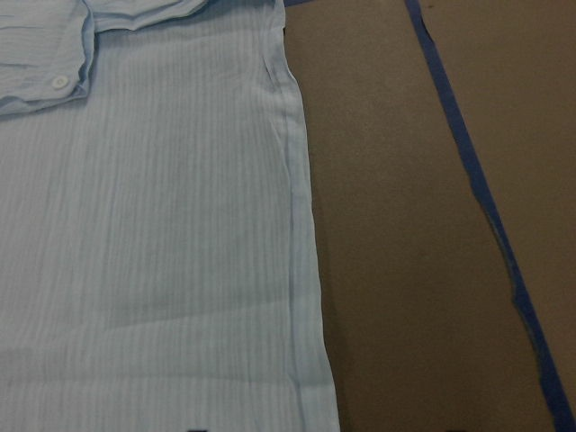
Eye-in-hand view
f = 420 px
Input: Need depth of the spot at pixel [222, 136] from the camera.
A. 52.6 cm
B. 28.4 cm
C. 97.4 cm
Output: B
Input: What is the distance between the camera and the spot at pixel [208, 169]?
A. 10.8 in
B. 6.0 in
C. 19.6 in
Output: A
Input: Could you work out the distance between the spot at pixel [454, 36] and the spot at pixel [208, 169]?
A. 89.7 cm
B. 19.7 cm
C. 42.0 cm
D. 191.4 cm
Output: B
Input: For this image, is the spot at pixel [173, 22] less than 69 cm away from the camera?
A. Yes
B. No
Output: A
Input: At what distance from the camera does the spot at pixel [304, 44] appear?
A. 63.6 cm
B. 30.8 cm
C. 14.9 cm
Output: B
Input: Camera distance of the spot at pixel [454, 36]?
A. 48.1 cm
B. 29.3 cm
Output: B
